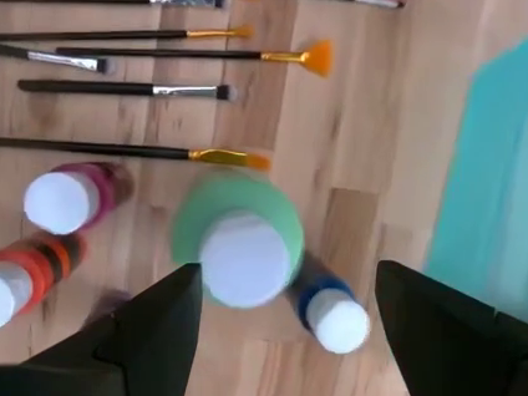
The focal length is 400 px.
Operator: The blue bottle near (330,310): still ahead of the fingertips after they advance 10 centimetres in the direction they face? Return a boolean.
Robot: False
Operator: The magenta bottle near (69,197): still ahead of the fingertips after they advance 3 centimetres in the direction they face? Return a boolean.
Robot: True
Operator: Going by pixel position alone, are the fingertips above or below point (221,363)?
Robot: In the image, the fingertips are above point (221,363).
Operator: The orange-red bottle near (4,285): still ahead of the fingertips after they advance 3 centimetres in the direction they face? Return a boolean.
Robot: True
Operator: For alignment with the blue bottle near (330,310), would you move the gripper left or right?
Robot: That's right.
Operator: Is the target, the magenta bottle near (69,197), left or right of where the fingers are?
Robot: For the magenta bottle near (69,197), it's left.
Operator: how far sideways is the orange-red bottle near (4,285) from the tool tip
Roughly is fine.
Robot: I'd say 5 inches to the left.
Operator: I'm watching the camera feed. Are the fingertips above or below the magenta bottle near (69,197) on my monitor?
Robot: In the frame, the fingertips are below the magenta bottle near (69,197).
